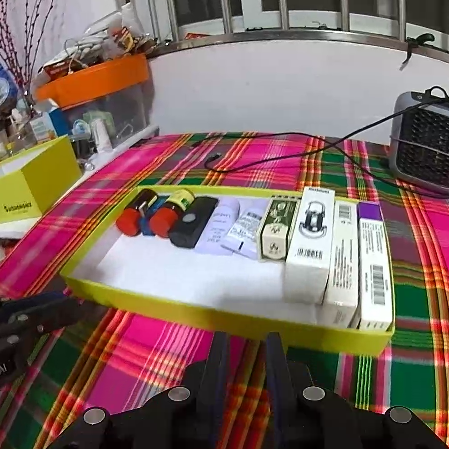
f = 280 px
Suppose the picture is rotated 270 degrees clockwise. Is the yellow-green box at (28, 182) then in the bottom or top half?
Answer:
bottom
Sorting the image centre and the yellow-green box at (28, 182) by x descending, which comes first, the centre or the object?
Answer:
the centre
